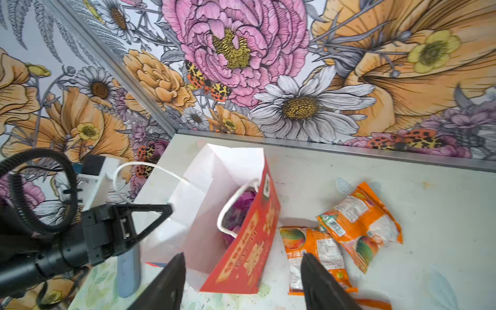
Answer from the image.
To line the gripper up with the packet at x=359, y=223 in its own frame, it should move 25.1cm to the right and 18.4cm down.
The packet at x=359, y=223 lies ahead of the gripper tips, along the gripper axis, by 21.3cm.
